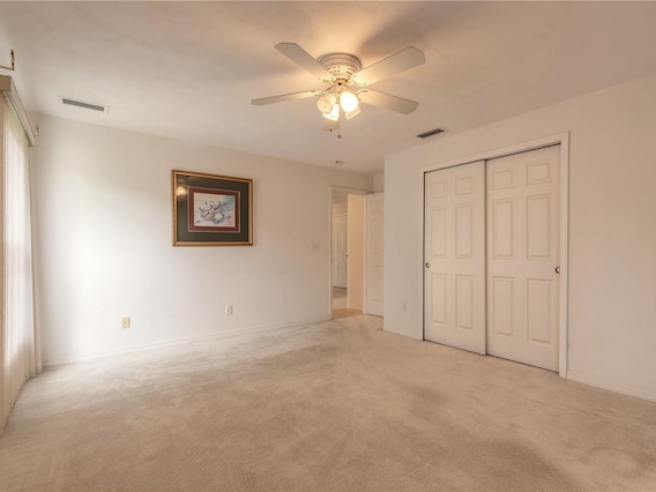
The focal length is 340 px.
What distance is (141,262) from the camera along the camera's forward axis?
3.86m

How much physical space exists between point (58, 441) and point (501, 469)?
2.54 m

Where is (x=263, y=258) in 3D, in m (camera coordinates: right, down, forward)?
(-0.90, 0.17, 4.74)

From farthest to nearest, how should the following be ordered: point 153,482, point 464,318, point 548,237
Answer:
1. point 464,318
2. point 548,237
3. point 153,482

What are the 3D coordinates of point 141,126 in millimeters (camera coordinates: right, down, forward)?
(-1996, -1282, 3643)

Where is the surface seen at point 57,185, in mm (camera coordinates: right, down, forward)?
(-2699, -605, 3408)

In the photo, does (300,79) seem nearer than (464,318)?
Yes

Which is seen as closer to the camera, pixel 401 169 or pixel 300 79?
pixel 300 79

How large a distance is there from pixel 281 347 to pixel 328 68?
295 centimetres

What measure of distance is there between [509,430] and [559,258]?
5.59 feet

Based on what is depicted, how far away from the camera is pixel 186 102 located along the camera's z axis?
9.90 feet

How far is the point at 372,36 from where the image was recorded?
2016 millimetres

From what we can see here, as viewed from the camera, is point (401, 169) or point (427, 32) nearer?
point (427, 32)

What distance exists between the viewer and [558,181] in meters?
3.05

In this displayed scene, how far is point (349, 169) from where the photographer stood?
548 centimetres

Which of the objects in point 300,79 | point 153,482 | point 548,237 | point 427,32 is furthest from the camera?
point 548,237

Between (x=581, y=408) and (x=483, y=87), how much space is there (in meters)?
2.53

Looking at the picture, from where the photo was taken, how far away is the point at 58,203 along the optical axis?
341 cm

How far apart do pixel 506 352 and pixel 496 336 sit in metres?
0.18

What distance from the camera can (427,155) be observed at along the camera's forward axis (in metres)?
4.14

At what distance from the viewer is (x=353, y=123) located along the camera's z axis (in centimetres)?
349

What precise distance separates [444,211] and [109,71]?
3488 millimetres

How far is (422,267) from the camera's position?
4.23m
